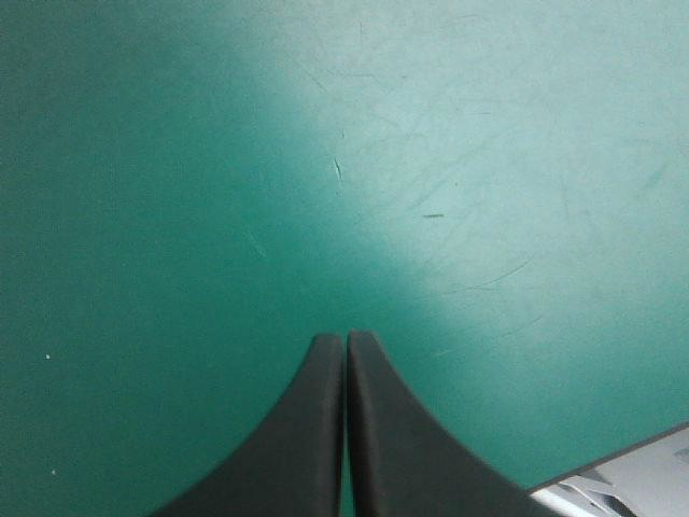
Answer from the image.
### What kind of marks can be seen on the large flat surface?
Scratches, scuffs and small nicks

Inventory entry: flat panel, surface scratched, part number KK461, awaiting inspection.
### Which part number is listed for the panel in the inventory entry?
The part number listed is KK461.

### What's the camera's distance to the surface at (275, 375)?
10.0 inches

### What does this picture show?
A close view of a smooth, flat surface with scuffs and small nicks fills most of the frame, with a dark tapering shape at the bottom and a pale area in the lower right corner.

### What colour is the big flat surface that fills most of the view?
It is teal green.

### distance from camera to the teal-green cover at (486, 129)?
9.8 inches

